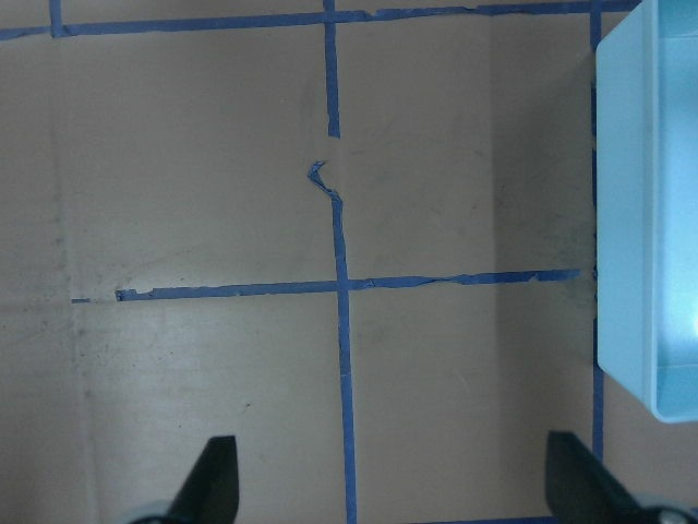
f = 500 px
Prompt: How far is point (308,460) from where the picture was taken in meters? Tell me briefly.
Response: In camera coordinates, point (308,460) has a depth of 0.484 metres.

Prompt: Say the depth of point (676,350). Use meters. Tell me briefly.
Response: Point (676,350) has a depth from the camera of 0.474 metres.

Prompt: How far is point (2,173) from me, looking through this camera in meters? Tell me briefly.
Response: Point (2,173) sits 0.458 metres from the camera.

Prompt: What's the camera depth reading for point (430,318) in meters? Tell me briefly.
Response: The distance between the lens and point (430,318) is 0.473 metres.

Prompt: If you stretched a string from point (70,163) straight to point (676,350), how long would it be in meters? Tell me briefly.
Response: Going straight from point (70,163) to point (676,350) covers 0.589 metres.

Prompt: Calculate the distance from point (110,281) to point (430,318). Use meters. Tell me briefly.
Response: The Euclidean distance from point (110,281) to point (430,318) measures 0.299 metres.

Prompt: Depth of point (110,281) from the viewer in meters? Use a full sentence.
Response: The distance between the camera and point (110,281) comes out to 0.468 metres.

